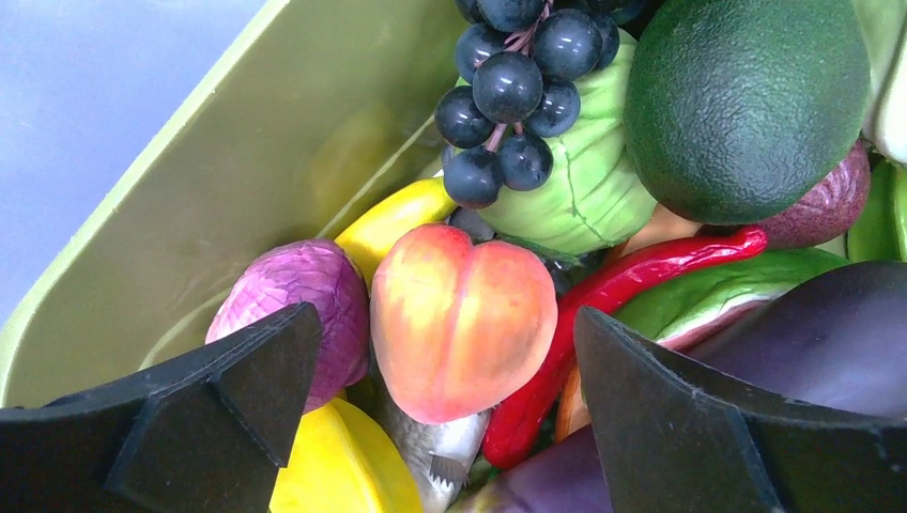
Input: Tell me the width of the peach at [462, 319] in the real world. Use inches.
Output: 2.6 in
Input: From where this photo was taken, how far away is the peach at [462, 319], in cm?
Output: 15.5 cm
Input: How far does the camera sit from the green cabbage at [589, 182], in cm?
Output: 15.9 cm
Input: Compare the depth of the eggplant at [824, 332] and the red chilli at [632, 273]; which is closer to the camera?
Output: the eggplant
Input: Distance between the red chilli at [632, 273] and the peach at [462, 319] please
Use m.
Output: 0.074 m
